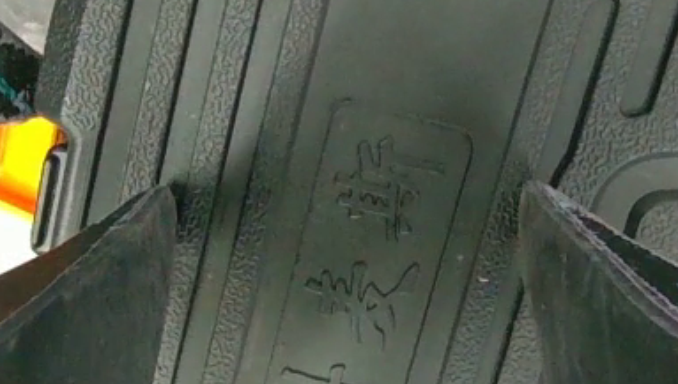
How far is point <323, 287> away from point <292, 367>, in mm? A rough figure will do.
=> 18 millimetres
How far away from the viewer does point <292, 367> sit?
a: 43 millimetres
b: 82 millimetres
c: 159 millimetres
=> c
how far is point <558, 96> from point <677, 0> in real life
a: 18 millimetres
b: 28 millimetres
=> b
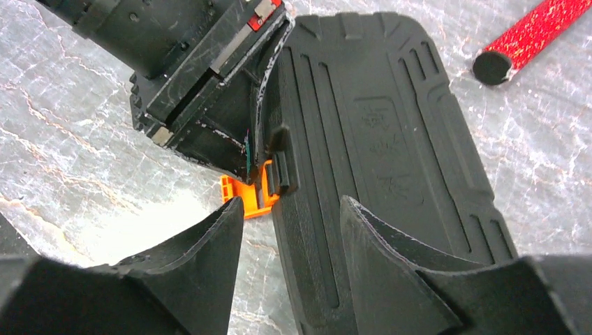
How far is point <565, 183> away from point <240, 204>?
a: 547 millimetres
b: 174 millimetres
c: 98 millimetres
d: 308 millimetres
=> d
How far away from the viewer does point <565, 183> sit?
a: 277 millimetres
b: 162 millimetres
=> a
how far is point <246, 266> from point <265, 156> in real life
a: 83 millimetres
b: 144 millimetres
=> a
